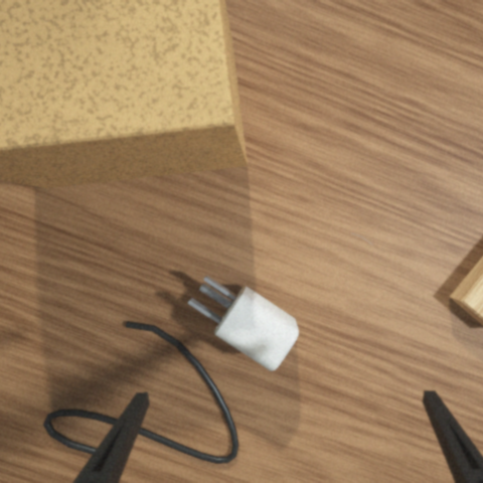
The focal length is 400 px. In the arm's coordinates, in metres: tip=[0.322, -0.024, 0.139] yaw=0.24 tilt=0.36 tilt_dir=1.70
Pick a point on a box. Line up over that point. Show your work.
Box: pixel (64, 88)
Spot straight below the gripper: (280, 343)
Error right in the picture: about -0.067 m
Error up in the picture: about 0.094 m
Picture right, in the arm's axes = (cos(yaw), sin(yaw)) = (cos(0.24), sin(0.24)) = (0.971, 0.238)
Picture up, in the arm's axes = (-sin(yaw), cos(yaw)) = (-0.238, 0.971)
Move = error right * picture right + error up * picture up = -0.067 * (0.971, 0.238) + 0.094 * (-0.238, 0.971) = (-0.087, 0.075) m
Target = tip + move = (0.322, -0.024) + (-0.087, 0.075) = (0.235, 0.051) m
Length of the move = sqrt((-0.087)^2 + 0.075^2) = 0.115 m
Lined up already (within 0.02 m)? 0.115 >= 0.02, so no
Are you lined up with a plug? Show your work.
Plug: pixel (251, 323)
Spot straight below the gripper: (280, 343)
Error right in the picture: about -0.013 m
Error up in the picture: about 0.009 m
Picture right, in the arm's axes = (cos(yaw), sin(yaw)) = (cos(0.24), sin(0.24)) = (0.971, 0.238)
Picture up, in the arm's axes = (-sin(yaw), cos(yaw)) = (-0.238, 0.971)
Move = error right * picture right + error up * picture up = -0.013 * (0.971, 0.238) + 0.009 * (-0.238, 0.971) = (-0.015, 0.006) m
Target = tip + move = (0.322, -0.024) + (-0.015, 0.006) = (0.307, -0.018) m
Length of the move = sqrt((-0.015)^2 + 0.006^2) = 0.016 m
Lined up (within 0.02 m)? 0.016 < 0.02, so yes
